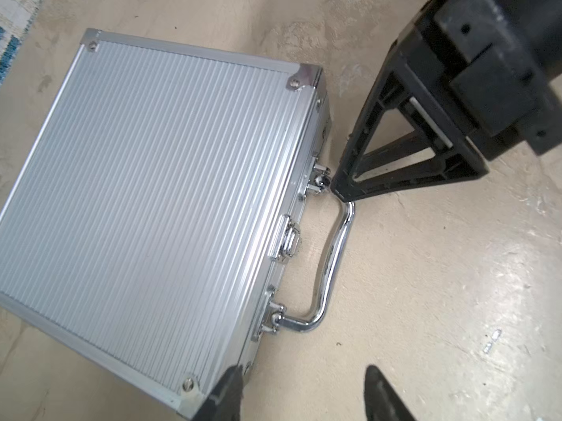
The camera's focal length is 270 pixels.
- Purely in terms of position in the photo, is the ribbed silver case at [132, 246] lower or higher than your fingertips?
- Higher.
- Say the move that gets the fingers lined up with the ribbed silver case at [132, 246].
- Left: 108 millimeters; up: 2 millimeters.
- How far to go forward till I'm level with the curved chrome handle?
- 76 millimeters.
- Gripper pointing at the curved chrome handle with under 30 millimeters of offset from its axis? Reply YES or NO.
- NO.
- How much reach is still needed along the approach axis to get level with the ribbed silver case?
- 82 millimeters.
